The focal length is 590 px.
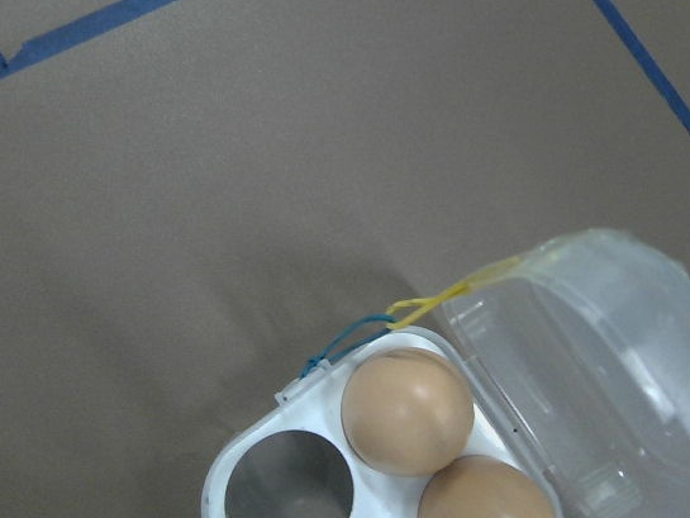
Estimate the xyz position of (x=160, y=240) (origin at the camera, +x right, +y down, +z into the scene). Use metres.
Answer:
(-0.072, -0.007, 0.232)

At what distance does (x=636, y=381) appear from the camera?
0.121 m

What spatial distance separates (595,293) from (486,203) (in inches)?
5.69

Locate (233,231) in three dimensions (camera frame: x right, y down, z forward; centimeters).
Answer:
(-4.5, -1.1, 23.9)

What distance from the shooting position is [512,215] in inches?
10.49

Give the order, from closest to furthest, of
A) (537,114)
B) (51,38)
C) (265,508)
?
1. (265,508)
2. (51,38)
3. (537,114)

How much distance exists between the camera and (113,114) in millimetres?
238

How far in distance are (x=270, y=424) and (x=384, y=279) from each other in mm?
79

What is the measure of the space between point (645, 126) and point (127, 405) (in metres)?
0.271

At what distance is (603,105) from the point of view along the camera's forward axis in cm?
28.8

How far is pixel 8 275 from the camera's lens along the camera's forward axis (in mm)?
219

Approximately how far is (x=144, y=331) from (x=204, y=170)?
68 millimetres

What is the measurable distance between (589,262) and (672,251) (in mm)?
187

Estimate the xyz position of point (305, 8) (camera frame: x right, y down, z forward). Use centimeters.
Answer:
(-1.8, -11.3, 26.5)

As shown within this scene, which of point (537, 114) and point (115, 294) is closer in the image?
point (115, 294)

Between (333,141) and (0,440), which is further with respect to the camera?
(333,141)

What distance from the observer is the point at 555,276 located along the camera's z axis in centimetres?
12.7

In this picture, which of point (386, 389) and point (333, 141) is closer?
point (386, 389)

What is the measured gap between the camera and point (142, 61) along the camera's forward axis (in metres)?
0.244

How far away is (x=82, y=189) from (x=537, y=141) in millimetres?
200

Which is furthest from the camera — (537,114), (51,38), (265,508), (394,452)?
(537,114)

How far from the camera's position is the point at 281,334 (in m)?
0.235

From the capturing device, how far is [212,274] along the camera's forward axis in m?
0.234
